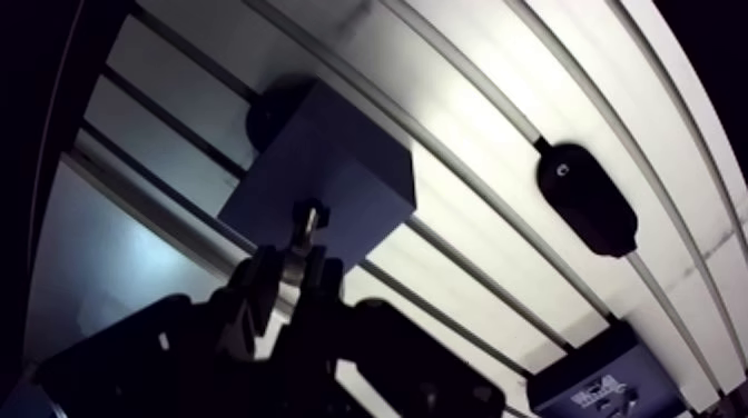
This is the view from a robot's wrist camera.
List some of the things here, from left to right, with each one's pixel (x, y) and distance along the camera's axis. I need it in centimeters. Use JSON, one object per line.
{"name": "dark blue box", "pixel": [318, 145], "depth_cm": 19.2}
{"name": "black oval device", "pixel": [569, 177], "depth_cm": 25.5}
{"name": "dark blue box", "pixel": [612, 375], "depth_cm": 37.1}

